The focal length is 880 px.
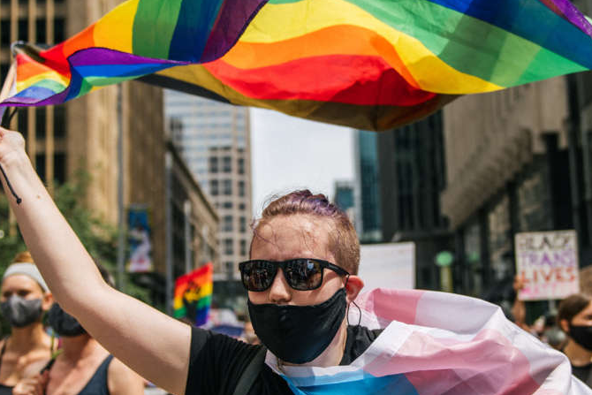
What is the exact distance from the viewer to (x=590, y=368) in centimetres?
512

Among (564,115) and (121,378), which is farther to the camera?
(564,115)

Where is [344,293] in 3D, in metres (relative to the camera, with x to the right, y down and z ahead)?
(0.11, 0.23, 2.08)

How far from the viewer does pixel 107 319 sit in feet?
6.49

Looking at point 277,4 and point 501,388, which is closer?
point 501,388

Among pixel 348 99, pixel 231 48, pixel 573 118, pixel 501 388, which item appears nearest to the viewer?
pixel 501 388

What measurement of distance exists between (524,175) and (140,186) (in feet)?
173

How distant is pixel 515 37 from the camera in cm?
309

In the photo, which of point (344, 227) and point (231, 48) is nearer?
point (344, 227)

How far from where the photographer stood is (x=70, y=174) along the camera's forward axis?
196 ft

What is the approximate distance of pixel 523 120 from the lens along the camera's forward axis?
87.6 ft

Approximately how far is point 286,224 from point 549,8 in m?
1.43

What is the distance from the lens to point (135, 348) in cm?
201

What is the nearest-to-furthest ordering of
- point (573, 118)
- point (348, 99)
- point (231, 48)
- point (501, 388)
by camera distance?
1. point (501, 388)
2. point (231, 48)
3. point (348, 99)
4. point (573, 118)

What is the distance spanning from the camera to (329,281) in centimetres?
204

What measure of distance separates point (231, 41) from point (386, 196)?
2636 inches

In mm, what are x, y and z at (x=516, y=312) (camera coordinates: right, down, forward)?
(1848, 961, 7251)

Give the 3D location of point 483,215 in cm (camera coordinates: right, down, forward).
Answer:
(814, 76, 3781)

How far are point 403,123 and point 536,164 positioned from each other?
2486 centimetres

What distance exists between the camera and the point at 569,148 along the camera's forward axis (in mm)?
24898

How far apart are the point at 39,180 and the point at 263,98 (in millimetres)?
1462

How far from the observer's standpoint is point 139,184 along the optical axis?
76.7m

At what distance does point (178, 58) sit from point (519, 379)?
1572 millimetres
